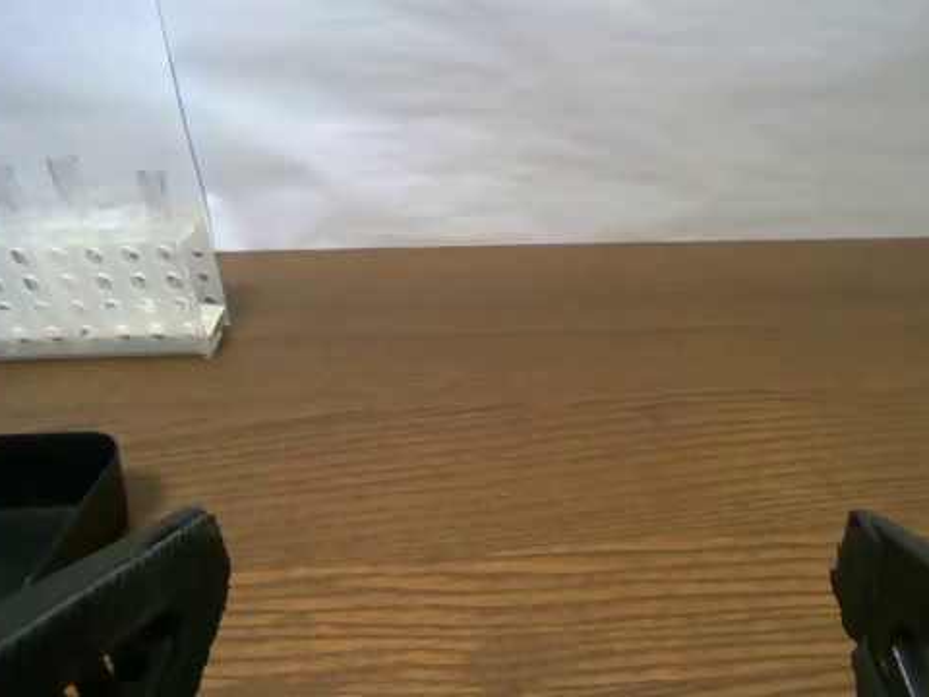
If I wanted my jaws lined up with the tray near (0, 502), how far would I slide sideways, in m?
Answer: Left 0.280 meters
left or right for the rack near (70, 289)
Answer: Left
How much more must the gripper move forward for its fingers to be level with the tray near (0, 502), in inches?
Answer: 5.4 inches
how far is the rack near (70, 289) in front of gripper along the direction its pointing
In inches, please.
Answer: 11.1 inches
